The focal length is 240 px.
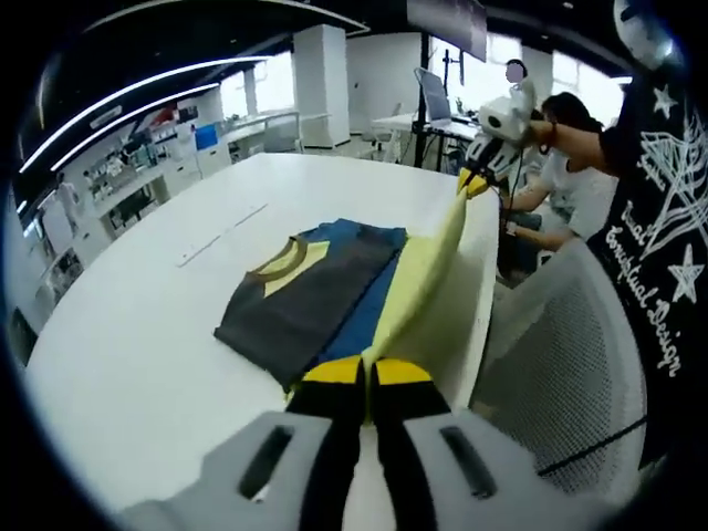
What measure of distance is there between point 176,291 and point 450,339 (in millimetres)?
489

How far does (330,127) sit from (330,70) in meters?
1.216

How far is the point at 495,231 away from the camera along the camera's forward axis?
466 mm

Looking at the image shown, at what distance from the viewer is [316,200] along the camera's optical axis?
591 mm

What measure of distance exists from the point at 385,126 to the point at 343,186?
6.048 feet

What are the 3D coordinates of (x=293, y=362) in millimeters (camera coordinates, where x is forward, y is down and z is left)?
(250, 120, 83)

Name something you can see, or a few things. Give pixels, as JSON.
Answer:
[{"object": "desk", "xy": [443, 125]}, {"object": "white table", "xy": [144, 355]}, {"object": "white mesh chair", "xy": [563, 366]}]

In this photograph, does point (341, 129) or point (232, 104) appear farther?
point (232, 104)

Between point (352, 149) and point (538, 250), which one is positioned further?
point (352, 149)

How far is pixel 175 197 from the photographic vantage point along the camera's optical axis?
29.71 inches

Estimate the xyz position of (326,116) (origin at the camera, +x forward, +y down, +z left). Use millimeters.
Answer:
(3365, -2429, 627)

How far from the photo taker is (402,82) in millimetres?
3750

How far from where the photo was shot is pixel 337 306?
321 mm

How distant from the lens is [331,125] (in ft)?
12.851

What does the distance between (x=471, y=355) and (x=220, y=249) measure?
1.678ft

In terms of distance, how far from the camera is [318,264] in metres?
0.390

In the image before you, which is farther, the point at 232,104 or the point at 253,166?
the point at 232,104

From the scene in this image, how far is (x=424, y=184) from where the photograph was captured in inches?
26.31
